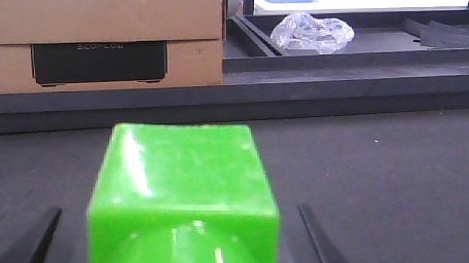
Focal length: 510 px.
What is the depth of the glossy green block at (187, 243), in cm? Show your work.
Physical size ~ 3.3 cm
Edge pixels: (88, 243), (277, 243)
Size in the image = 277 - 88 = 189 px
Distance from the camera = focal length * physical size / size in the image = 510 * 3.3 / 189 = 8.9 cm
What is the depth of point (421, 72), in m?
1.13
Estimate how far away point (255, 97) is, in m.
0.93
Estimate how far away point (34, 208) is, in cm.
68.7
